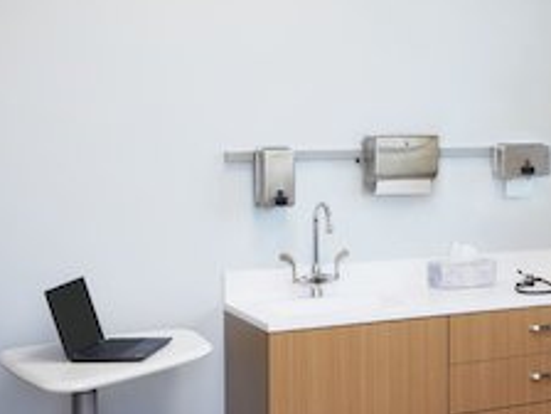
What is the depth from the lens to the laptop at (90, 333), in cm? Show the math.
Opposite edges: (45, 291), (143, 361)
Real span across the view ≈ 34.9 cm
Apparent span = √((143 - 45)² + (361 - 291)²) = 120 px
Focal length ≈ 1160 px
Distance from the camera = focal length · real span / apparent span = 1160 · 34.9 / 120 = 337.4 cm
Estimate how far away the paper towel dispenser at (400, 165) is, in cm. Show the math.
Opposite edges: (361, 164), (439, 164)
Real span across the view ≈ 27.6 cm
Apparent span = 439 - 361 = 78 px
Distance from the camera = focal length · real span / apparent span = 1160 · 27.6 / 78 = 410.5 cm
